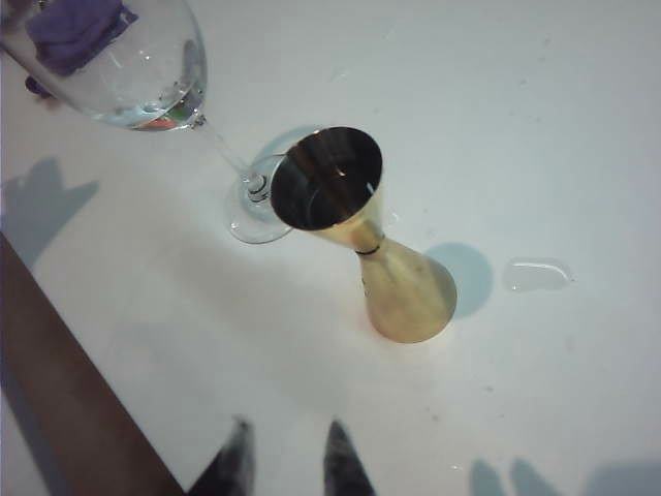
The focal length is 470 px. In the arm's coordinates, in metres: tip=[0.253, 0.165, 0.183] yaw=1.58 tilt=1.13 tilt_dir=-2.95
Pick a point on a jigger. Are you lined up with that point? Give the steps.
Jigger: at (362, 233)
Where the gripper would land, going straight down: (439, 491)
Error right in the image ≈ 0.000 m
Error up in the image ≈ 0.076 m
Image right, in the arm's axes = (cos(yaw), sin(yaw)) = (cos(1.58), sin(1.58)) = (-0.009, 1.000)
Image up, in the arm's axes = (-sin(yaw), cos(yaw)) = (-1.000, -0.009)
Move = error right * image right + error up * image up = 0.000 * (-0.009, 1.000) + 0.076 * (-1.000, -0.009) = (-0.076, -0.001) m
New position = tip + move = (0.253, 0.165) + (-0.076, -0.001) = (0.177, 0.164) m
Distance to move = sqrt((-0.076)^2 + (-0.001)^2) = 0.076 m
Lined up (within 0.02 m)? 0.076 >= 0.02, so no
